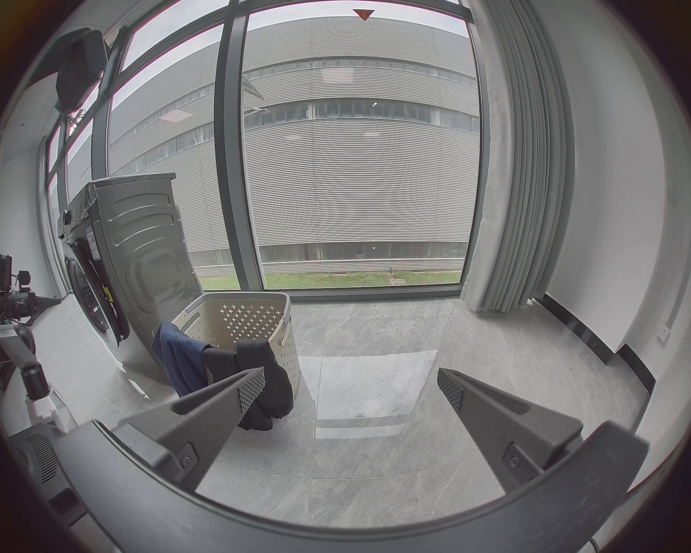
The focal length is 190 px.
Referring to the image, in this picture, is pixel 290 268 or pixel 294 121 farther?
pixel 290 268

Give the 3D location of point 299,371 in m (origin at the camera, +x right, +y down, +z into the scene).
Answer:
(-0.186, 0.385, 0.699)

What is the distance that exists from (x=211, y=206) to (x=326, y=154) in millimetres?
749

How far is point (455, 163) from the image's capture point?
35.69 inches

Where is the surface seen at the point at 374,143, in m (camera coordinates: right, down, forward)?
(0.152, -0.708, 0.870)

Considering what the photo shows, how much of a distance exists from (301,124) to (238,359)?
108.7 centimetres

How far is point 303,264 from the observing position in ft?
3.833

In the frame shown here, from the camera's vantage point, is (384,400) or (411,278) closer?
(384,400)

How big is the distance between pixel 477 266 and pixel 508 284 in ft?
0.771

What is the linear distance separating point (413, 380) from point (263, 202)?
116.9 cm

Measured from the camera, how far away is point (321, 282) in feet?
4.026

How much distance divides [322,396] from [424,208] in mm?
1091

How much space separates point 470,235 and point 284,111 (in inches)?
53.00

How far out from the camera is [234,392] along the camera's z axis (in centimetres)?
7.5

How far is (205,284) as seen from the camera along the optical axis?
3.904 feet

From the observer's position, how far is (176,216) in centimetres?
60.9

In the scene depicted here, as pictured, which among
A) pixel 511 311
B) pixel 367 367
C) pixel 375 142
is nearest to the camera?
pixel 367 367

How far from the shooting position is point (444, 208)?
102.8cm

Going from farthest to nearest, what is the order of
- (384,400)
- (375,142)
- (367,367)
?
(375,142), (367,367), (384,400)

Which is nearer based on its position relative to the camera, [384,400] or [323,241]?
[384,400]

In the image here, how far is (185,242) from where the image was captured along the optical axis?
67.2 cm

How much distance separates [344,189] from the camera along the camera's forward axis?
97.7 cm

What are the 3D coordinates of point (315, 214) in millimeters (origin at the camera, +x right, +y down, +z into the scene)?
(-174, -355, 1034)
